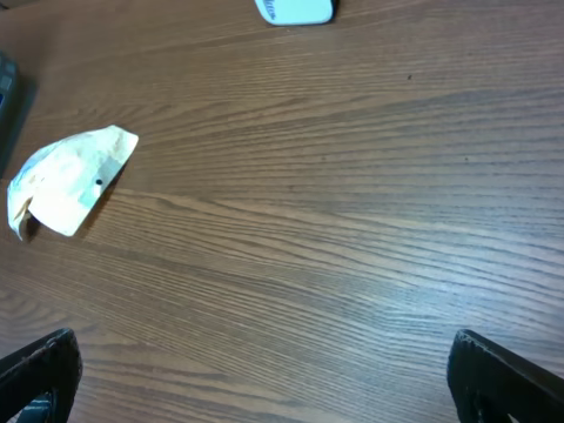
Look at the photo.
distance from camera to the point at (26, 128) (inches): 24
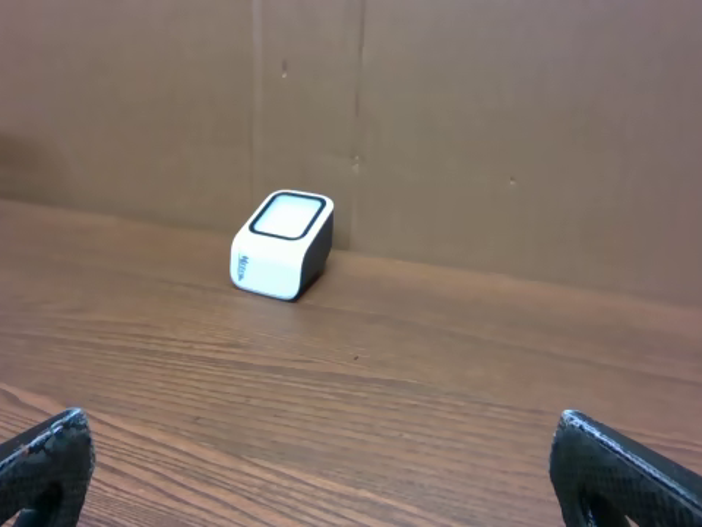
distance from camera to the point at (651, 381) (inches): 17
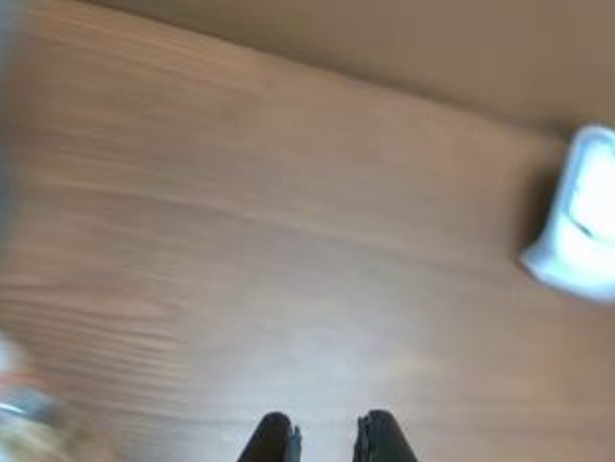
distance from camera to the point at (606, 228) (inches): 22
